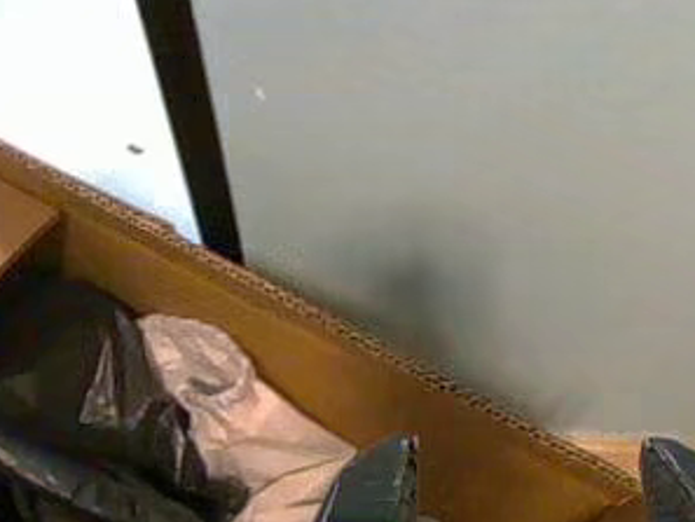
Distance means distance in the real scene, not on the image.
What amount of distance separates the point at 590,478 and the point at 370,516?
0.341 meters

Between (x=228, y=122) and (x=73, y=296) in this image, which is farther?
(x=73, y=296)

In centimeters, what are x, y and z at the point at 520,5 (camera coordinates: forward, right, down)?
(41.3, 7.5, -10.9)

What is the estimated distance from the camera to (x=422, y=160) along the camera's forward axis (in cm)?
50.6

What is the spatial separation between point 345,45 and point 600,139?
135 mm

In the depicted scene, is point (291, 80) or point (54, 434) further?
point (54, 434)

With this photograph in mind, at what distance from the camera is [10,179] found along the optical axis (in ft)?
1.751

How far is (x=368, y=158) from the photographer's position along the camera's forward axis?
51.0 cm

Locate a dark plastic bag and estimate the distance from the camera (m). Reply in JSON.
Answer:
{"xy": [59, 438], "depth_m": 0.556}

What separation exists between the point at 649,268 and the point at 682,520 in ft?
1.633

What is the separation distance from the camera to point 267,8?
17.08 inches

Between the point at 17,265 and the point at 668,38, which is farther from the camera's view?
the point at 17,265

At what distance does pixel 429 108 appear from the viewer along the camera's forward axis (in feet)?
1.549

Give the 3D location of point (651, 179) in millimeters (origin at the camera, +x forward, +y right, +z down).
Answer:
(495, 161, -43)

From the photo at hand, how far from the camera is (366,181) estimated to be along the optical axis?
1.734 ft

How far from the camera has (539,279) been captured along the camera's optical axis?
0.592 m

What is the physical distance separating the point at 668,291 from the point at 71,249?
36.2cm

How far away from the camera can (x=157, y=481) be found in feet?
1.903
